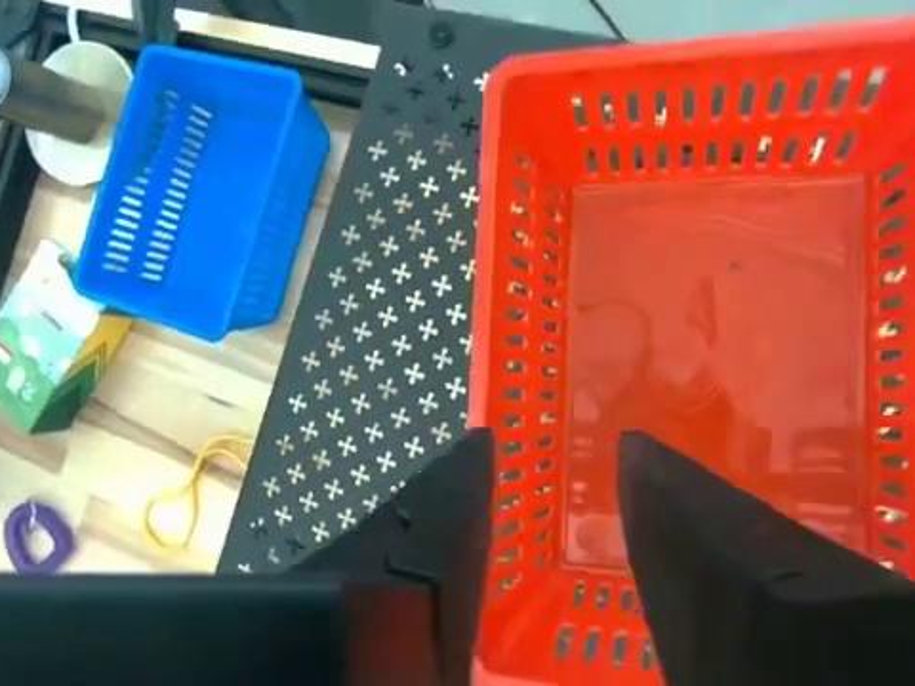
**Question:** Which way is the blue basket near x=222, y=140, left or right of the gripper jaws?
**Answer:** Left

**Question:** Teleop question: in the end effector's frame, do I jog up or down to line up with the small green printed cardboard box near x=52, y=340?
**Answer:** Down

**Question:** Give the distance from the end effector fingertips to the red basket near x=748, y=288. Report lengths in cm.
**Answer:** 9.3 centimeters

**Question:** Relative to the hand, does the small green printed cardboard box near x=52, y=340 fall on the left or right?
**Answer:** Left

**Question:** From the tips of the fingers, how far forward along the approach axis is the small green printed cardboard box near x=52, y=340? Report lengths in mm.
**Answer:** 278 millimeters

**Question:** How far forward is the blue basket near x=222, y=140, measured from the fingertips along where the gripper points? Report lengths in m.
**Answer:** 0.327 meters

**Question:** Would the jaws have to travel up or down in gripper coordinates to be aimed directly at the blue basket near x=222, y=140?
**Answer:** Up

